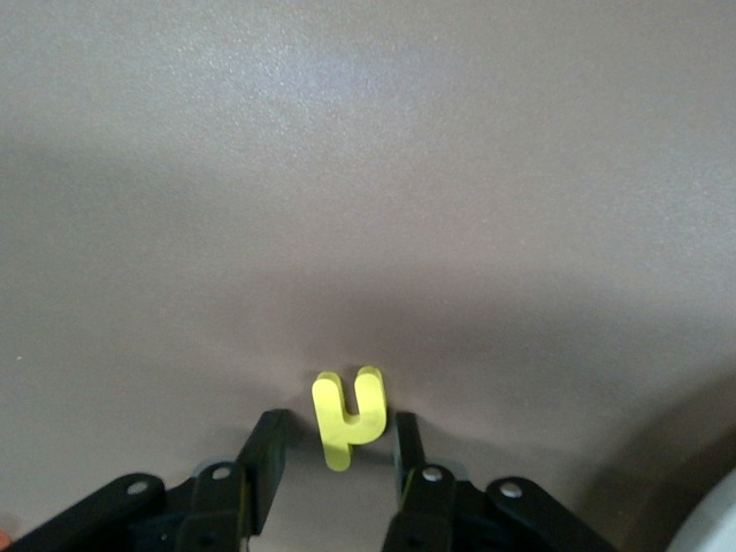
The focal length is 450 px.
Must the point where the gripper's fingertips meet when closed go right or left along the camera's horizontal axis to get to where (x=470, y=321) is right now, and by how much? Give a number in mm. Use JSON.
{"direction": "right", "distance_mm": 44}

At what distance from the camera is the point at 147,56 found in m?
0.14

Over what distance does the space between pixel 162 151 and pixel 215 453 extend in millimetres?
109

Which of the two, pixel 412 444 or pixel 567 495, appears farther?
pixel 567 495

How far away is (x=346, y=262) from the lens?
14.9cm

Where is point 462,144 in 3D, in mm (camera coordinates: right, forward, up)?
(29, 141, 42)

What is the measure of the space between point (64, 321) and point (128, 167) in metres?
0.06

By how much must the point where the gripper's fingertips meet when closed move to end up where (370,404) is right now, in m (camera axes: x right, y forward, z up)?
(0.011, -0.015, 0.017)

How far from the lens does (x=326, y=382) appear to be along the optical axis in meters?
0.15

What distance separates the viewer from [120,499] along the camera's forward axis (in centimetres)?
10.2

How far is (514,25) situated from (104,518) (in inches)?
6.67

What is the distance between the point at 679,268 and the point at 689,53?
0.07 m

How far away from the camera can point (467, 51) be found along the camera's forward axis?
13.7 cm

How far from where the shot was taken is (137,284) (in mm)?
156

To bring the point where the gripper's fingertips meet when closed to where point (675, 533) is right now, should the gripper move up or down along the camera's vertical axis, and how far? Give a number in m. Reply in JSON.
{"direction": "down", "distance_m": 0.029}

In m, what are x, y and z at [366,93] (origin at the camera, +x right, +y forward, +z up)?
(-0.001, 0.141, 0.058)

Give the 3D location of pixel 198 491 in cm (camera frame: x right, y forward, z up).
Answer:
(-4.2, 10.7, -5.2)

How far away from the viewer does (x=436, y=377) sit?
15.3 cm

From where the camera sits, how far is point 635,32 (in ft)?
0.44

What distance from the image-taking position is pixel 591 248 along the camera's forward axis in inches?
5.63

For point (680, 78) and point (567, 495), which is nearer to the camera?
point (680, 78)

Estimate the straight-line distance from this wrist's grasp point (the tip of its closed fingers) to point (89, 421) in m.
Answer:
0.10
